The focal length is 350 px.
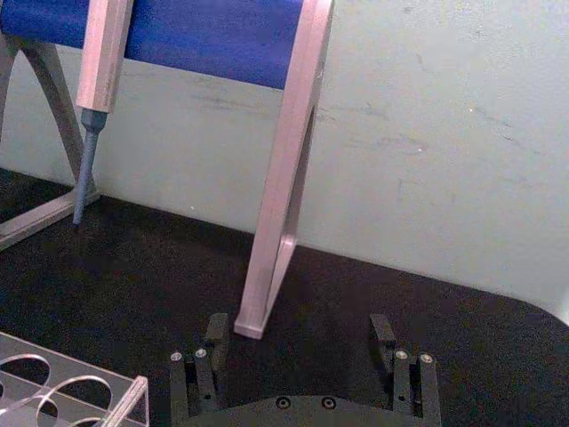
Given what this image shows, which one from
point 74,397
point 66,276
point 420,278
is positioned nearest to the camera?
point 74,397

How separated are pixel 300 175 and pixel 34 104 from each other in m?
0.382

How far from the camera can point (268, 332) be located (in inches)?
12.51

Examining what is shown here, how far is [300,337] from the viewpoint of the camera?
1.047ft

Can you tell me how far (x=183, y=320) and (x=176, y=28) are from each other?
0.245m

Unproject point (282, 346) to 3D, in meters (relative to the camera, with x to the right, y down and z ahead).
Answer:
(0.000, 0.116, 0.306)

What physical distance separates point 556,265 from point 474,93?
234 millimetres

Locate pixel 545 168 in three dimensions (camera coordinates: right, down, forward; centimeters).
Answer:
(28.4, -4.9, 37.4)

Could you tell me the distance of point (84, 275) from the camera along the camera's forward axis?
0.342 meters

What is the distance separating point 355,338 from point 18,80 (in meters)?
0.525

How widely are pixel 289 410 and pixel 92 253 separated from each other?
0.343 metres

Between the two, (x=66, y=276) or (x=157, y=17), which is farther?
(x=66, y=276)

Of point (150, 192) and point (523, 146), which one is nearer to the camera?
point (523, 146)

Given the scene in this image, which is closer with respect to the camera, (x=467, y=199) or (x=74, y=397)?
(x=74, y=397)

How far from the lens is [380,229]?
44.0 cm

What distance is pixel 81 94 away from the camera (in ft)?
0.867

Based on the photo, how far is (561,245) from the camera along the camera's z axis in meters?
0.404

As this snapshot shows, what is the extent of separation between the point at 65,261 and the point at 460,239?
1.458 feet

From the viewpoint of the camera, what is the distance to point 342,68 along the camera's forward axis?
37.2 cm

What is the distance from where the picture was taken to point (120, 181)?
0.487 metres

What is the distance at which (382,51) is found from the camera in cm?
35.7

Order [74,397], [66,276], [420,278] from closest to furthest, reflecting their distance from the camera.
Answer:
1. [74,397]
2. [66,276]
3. [420,278]

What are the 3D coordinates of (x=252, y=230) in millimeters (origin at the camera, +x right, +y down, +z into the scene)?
(-40, 23, 480)
